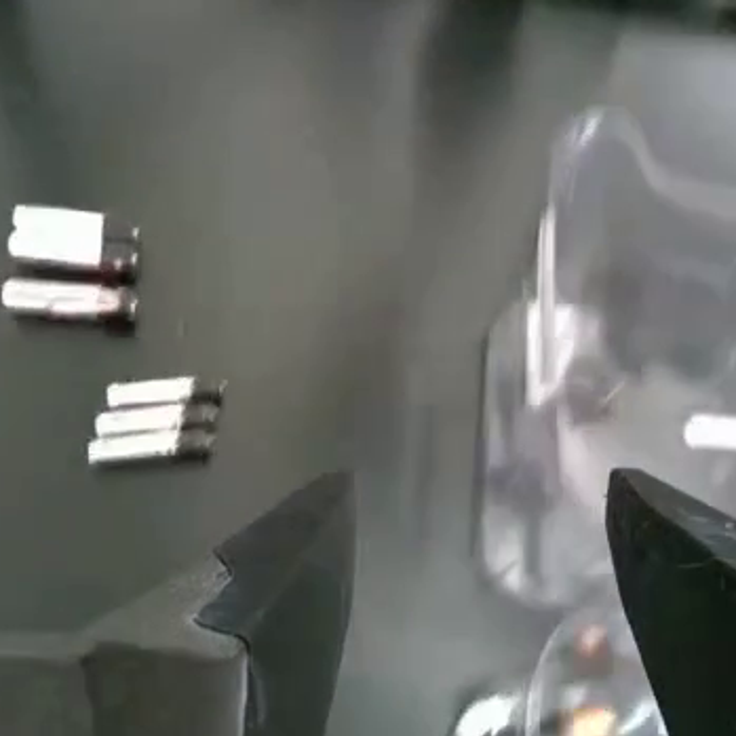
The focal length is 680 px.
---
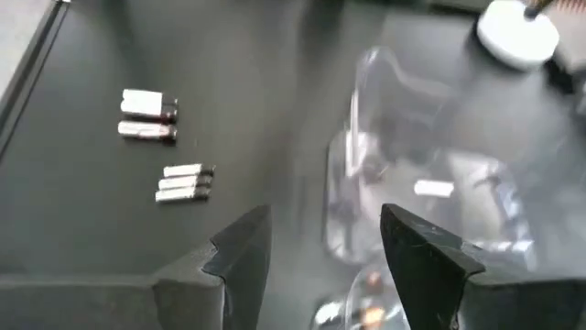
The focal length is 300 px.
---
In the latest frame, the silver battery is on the left.
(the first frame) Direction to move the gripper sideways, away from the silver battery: right.
